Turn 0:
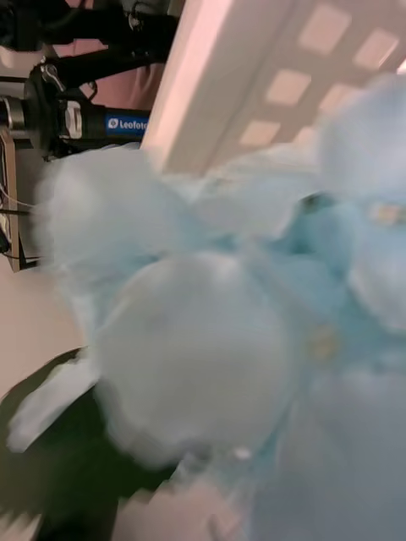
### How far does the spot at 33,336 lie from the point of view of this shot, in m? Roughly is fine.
1.61

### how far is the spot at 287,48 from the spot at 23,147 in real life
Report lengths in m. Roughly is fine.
1.21

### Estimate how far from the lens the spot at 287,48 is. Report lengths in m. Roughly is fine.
0.13

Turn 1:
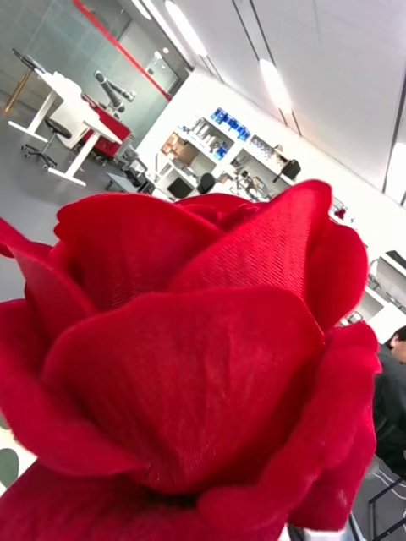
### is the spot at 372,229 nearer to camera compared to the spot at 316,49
no

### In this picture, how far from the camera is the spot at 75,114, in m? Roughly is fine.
4.20

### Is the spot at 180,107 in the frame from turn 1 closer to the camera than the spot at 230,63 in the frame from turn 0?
no

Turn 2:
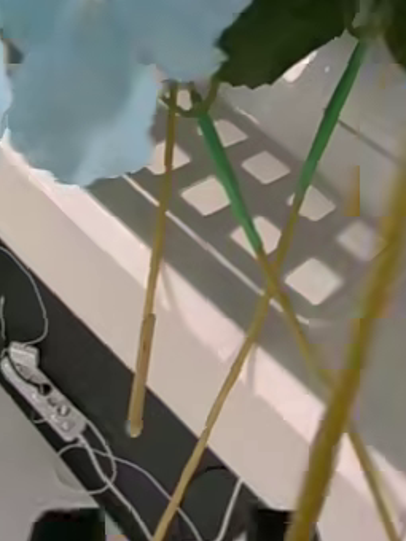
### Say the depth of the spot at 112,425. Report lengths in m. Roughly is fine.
1.69

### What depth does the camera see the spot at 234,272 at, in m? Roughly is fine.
0.21

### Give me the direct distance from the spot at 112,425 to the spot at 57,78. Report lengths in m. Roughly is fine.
1.66

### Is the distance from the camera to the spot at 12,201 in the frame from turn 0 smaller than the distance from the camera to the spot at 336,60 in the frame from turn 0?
no

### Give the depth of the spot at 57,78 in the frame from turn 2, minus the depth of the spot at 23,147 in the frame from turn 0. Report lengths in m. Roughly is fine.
-1.00

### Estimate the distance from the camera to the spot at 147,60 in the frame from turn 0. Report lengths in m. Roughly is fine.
0.45

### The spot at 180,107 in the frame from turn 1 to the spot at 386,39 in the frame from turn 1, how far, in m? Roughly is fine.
3.62

